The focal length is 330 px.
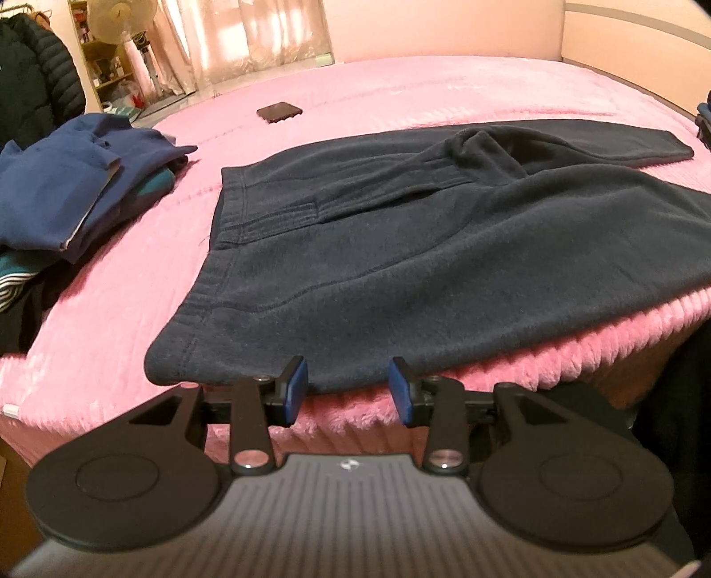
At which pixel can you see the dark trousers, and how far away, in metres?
(400,249), 0.239 metres

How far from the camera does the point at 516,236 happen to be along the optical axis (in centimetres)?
20.9

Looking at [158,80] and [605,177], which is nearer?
[605,177]

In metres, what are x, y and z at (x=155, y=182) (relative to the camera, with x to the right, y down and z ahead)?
(-0.297, -0.151, 0.422)

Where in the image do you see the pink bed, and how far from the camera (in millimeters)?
(111, 311), 272 millimeters

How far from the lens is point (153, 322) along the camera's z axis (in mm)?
252

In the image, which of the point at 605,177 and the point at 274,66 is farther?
the point at 274,66

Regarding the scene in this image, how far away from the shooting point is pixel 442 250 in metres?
0.213

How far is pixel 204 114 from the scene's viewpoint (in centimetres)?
88.4

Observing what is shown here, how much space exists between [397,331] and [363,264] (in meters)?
0.062

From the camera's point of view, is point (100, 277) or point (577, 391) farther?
point (100, 277)

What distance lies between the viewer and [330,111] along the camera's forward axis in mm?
585

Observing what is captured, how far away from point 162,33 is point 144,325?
225.1 centimetres

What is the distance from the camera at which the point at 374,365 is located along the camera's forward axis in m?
0.178

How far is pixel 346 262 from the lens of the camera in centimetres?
24.0

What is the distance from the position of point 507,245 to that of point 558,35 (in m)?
1.790

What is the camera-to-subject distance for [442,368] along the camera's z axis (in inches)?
6.84

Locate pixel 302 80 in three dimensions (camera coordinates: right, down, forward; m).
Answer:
(-0.160, -0.666, 0.935)

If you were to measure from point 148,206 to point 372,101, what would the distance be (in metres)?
0.457
